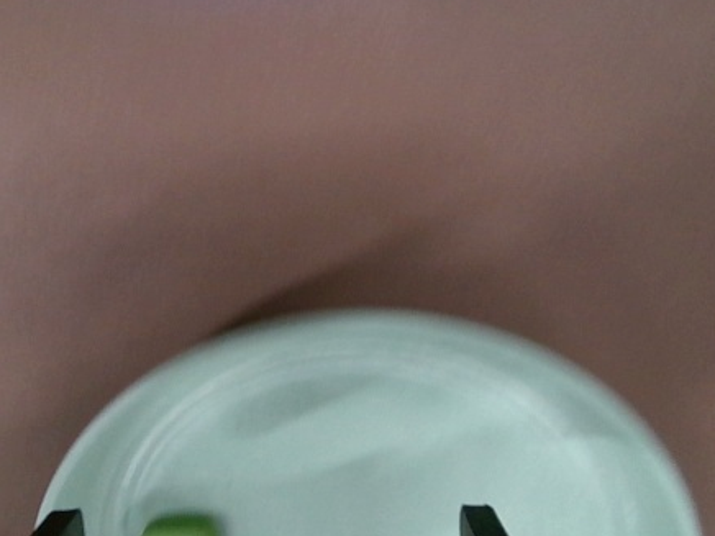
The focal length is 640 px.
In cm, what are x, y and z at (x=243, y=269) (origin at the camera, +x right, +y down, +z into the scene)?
(-3.3, 0.1, 18.4)

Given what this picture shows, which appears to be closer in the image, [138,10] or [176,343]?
[138,10]

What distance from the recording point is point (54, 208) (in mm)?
178

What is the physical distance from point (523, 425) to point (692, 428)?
56 millimetres

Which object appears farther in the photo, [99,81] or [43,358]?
[43,358]

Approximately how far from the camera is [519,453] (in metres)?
0.197

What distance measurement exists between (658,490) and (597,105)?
108 millimetres

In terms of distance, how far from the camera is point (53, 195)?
0.579 ft

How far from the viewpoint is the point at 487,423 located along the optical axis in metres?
0.194

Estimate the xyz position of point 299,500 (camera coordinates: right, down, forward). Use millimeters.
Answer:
(-19, 75, 202)

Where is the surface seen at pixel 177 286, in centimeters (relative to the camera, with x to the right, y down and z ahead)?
(-5.3, 0.5, 18.5)

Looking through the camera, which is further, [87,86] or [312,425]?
[312,425]

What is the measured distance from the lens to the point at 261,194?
7.00 inches

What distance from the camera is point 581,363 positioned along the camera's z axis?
19.6 centimetres

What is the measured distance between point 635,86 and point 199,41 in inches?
4.53

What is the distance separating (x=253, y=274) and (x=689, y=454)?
0.491ft

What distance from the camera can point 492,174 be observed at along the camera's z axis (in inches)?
7.01

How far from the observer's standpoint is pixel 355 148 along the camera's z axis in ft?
0.574

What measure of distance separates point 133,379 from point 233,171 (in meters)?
0.074

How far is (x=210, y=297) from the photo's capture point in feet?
0.612

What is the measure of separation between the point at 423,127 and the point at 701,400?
12.1 centimetres
